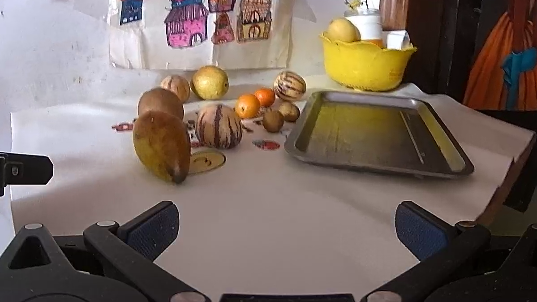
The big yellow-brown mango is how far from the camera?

around 10.4 inches

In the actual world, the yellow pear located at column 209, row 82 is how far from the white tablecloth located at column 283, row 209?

around 11.7 inches

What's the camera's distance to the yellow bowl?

around 24.4 inches

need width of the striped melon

around 2.0 inches

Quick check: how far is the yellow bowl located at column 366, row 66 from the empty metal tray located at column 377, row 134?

around 9.0 inches

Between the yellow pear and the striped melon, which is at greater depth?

the yellow pear

